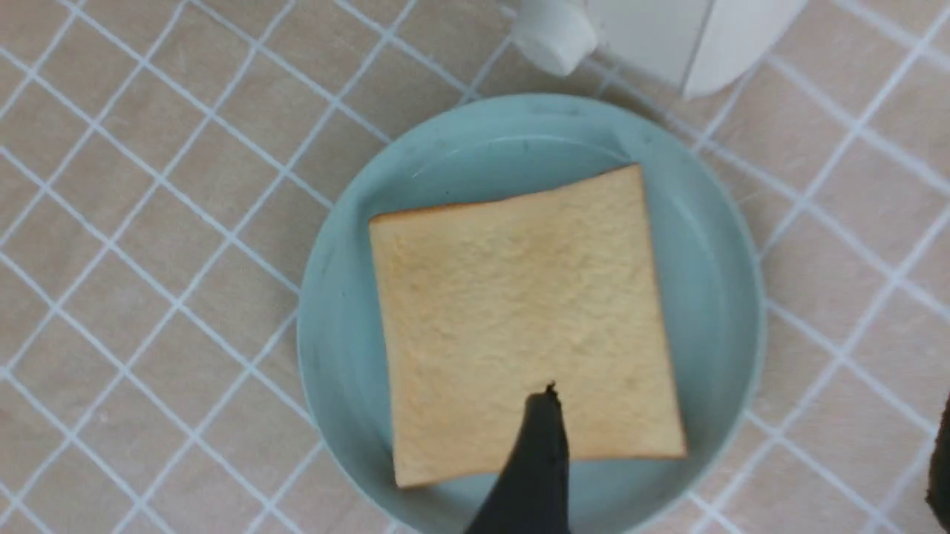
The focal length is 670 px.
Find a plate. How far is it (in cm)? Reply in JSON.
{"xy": [513, 145], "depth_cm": 28.9}
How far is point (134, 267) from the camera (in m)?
0.323
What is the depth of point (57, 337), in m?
0.325
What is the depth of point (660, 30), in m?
0.223
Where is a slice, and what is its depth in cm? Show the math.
Location: (519, 297)
Opposite edges: (385, 341), (660, 311)
Size in pixels = sqrt((660 - 385)^2 + (341 - 311)^2) = 277 px
Physical size: about 10.3 cm
Depth = focal length * physical size / size in pixels = 670 * 10.3 / 277 = 24.9 cm
